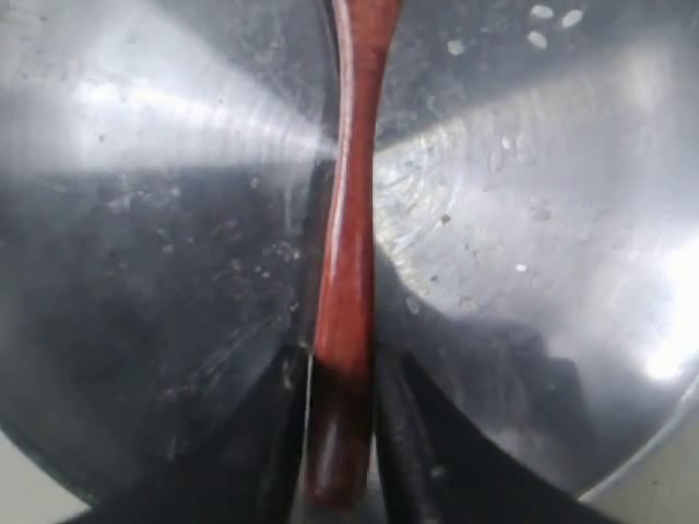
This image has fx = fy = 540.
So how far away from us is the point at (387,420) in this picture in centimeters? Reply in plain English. Roughly 9.2 centimetres.
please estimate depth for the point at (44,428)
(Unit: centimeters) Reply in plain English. That's 12.9 centimetres.
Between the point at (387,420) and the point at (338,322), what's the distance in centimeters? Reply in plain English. Around 2.5 centimetres.
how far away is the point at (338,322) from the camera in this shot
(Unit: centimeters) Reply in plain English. Somewhere near 11.0 centimetres.
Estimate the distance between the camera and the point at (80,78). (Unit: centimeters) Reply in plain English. It's 12.2 centimetres away.
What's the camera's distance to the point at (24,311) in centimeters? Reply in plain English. 12.7 centimetres, roughly.
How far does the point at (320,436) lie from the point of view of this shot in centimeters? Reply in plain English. It's roughly 10.7 centimetres from the lens.
